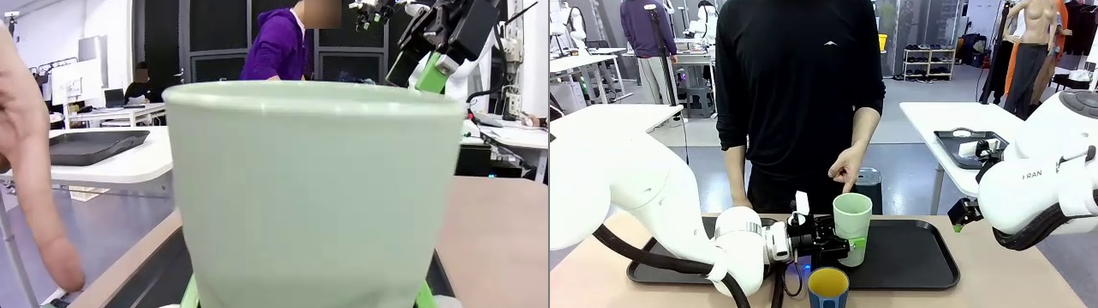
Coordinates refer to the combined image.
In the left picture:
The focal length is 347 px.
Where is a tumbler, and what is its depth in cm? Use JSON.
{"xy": [311, 223], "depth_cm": 7.0}
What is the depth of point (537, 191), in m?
0.502
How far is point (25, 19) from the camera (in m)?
4.241
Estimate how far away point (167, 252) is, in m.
0.324
